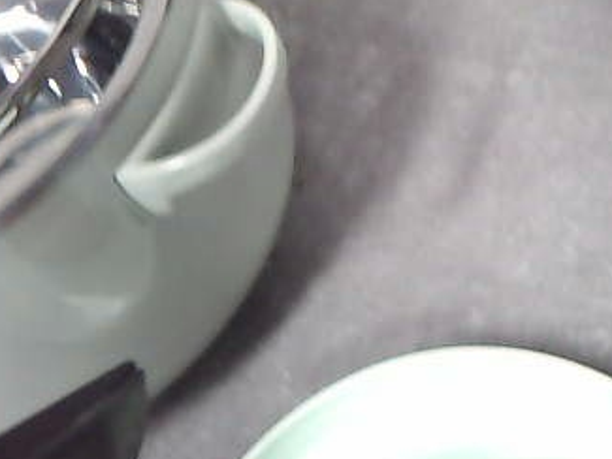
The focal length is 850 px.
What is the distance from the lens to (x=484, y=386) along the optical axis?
30.0cm

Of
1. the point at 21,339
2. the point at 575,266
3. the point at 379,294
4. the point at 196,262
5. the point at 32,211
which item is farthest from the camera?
the point at 379,294

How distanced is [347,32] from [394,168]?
0.088 meters

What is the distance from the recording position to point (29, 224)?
24.9cm

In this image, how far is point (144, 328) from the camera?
301 millimetres

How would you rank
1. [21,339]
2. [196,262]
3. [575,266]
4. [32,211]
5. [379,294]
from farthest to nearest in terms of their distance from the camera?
1. [379,294]
2. [575,266]
3. [196,262]
4. [21,339]
5. [32,211]

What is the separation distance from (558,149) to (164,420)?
0.197 meters

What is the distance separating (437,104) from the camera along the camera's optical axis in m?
0.387

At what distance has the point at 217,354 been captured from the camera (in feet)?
1.182

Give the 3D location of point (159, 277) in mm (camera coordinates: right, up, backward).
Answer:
(-48, -16, -293)

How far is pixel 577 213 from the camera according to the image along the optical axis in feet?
1.110

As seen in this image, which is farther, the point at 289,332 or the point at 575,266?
the point at 289,332

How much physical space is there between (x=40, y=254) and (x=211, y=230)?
0.204 ft

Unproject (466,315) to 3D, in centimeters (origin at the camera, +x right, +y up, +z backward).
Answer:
(6.3, -3.4, -33.3)

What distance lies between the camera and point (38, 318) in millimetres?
270

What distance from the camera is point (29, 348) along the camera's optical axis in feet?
0.906

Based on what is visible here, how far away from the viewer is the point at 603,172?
1.127 feet

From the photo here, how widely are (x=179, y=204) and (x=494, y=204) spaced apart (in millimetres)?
139

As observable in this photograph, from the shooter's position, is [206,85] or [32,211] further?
[206,85]

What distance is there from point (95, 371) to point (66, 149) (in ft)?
0.278

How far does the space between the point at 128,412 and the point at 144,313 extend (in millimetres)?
176

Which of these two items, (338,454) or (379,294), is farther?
(379,294)

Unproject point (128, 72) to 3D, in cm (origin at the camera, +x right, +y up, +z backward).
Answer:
(-5.2, 4.7, -25.9)
